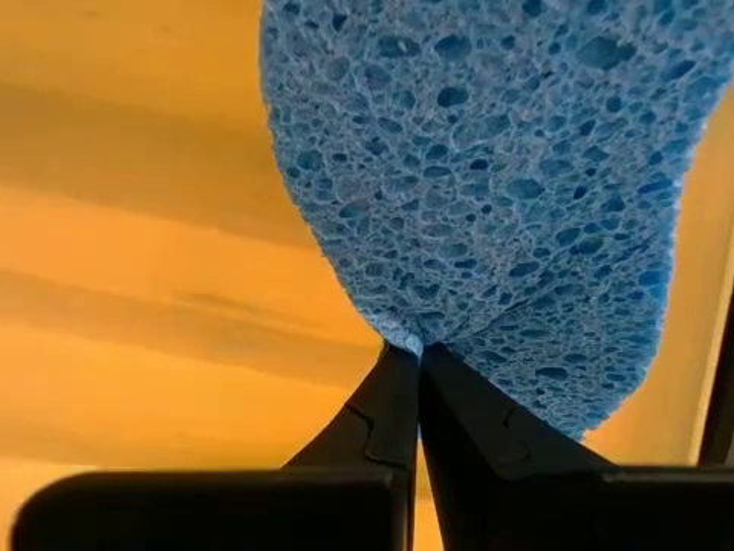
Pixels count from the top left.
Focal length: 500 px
The distance from the camera to pixel (208, 42) is 5.9 inches.
The distance from the camera to the held sponge at (520, 153) is 3.2 inches.
The distance from the camera to pixel (328, 430) is 2.6 inches.
The distance from the camera to pixel (673, 358) is 6.7 inches.
The distance from the camera to pixel (589, 230) is 3.5 inches.
The distance from the camera to pixel (130, 60) is 5.9 inches.
In camera coordinates, pixel (240, 101) has a depth of 6.0 inches.
